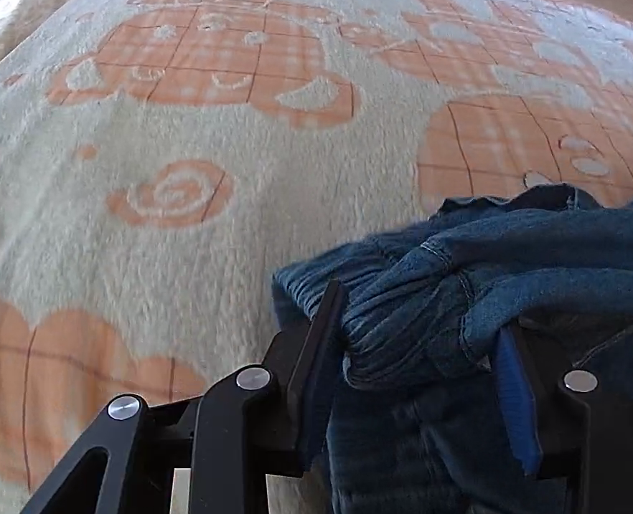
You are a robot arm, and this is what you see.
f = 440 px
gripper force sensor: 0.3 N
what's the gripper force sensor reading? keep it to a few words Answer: 0.3 N
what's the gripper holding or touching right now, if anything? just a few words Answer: some blue denim clothing
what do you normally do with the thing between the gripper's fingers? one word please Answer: wear
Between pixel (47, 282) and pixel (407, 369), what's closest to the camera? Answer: pixel (407, 369)
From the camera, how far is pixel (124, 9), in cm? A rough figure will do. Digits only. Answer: 39
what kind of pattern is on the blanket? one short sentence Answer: it has orange plaid cartoon shapes and a swirl on a whitish background.
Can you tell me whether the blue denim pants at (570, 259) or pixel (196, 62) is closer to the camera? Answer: blue denim pants at (570, 259)
